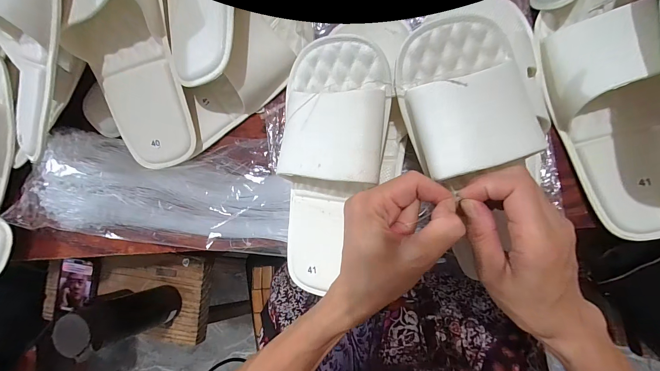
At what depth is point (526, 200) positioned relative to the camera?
0.626 ft

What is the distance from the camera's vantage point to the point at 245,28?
12.57 inches

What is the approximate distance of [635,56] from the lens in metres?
0.25

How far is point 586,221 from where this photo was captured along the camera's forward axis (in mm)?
295

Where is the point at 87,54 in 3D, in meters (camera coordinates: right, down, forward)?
(-0.267, -0.144, 0.330)

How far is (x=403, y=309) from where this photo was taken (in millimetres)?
382

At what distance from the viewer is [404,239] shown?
0.693ft

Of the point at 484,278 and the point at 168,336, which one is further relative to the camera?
the point at 168,336

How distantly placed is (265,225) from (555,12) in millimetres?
371

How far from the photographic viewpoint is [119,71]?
1.084 ft

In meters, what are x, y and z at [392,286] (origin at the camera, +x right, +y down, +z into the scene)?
(0.043, 0.070, 0.208)

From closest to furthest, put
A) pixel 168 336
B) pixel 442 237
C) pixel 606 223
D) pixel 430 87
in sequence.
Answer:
pixel 442 237, pixel 430 87, pixel 606 223, pixel 168 336

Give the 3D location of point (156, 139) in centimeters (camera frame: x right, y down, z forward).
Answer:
(-19.9, -5.2, 34.5)

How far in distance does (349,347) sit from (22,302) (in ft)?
2.60

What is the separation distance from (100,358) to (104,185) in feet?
3.86

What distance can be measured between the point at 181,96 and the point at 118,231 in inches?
7.17

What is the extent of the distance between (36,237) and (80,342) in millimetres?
161

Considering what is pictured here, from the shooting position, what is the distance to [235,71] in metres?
0.32

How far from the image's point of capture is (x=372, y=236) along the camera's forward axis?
209mm

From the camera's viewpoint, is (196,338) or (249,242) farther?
(196,338)

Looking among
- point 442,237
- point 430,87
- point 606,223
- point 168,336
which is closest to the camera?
point 442,237

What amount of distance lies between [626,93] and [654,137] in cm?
4.8

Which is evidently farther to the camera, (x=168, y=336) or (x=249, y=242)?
(x=168, y=336)
